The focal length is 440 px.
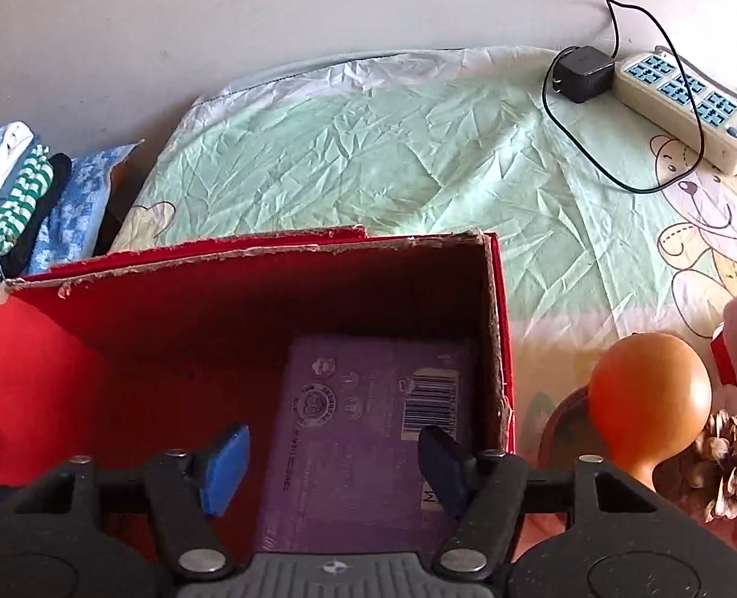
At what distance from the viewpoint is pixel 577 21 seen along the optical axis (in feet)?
1.25

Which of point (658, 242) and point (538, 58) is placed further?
point (538, 58)

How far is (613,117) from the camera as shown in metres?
0.36

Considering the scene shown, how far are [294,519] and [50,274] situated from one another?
190mm

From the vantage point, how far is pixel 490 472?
8.4cm

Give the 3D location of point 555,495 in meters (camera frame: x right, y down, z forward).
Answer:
(0.039, 0.039, 0.078)

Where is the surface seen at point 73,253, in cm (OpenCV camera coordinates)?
(-34.1, -5.9, 43.5)

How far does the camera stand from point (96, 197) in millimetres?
472

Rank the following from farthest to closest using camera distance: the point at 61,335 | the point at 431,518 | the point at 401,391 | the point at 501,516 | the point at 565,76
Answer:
the point at 565,76, the point at 61,335, the point at 401,391, the point at 431,518, the point at 501,516

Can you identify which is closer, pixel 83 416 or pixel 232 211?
pixel 83 416

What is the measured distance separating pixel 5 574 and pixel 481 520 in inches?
2.95

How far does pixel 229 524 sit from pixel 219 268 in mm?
162

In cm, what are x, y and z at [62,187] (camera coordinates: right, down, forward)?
(-42.2, -16.4, 50.1)

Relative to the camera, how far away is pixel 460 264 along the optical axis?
0.17 metres

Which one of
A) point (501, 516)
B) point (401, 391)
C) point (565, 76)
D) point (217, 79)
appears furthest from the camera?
point (217, 79)

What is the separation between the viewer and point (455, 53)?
1.418 ft

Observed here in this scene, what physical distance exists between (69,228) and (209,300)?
38.2 cm

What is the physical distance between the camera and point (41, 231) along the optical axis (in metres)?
0.46

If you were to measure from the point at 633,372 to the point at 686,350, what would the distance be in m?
0.03

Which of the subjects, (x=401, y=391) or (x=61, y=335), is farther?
(x=61, y=335)

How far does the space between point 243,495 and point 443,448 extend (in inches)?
7.56

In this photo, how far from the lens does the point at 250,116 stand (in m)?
0.46

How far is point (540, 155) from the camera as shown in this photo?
35.2cm
